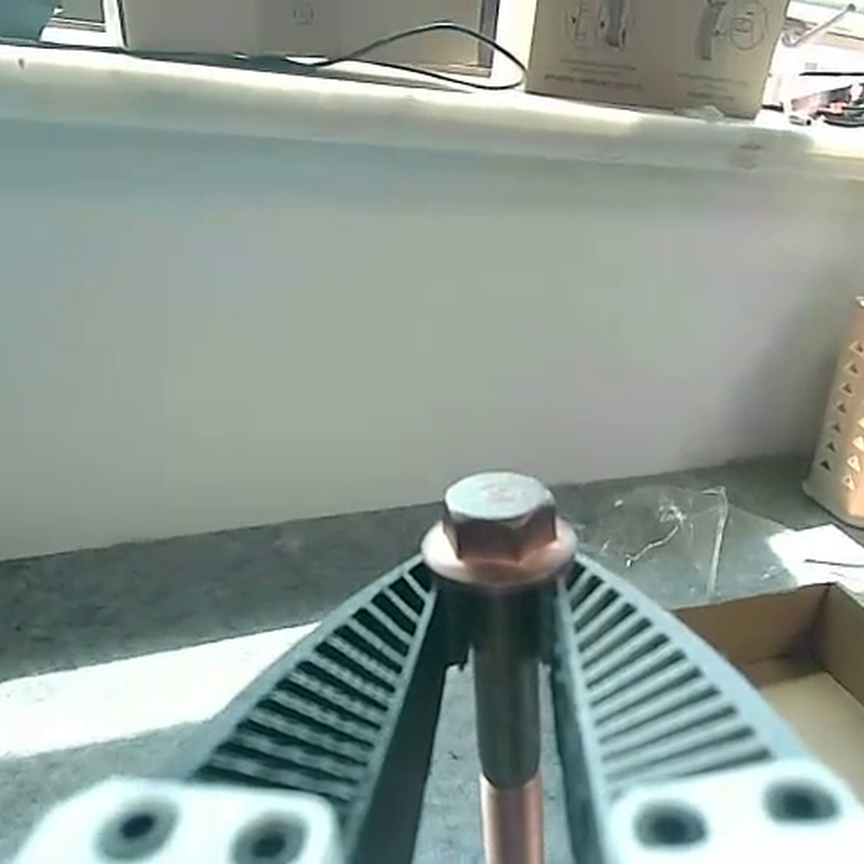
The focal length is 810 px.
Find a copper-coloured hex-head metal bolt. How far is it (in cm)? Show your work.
Pixel: (501, 539)
Opposite edges: (488, 588), (517, 474)
Size in pixels = sqrt((517 - 488)^2 + (588 - 474)^2) = 118 px
Physical size: about 1.7 cm
Distance = focal length * physical size / size in pixels = 810 * 1.7 / 118 = 11.7 cm
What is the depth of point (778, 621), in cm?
44.1
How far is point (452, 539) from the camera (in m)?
0.111
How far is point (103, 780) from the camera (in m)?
0.336
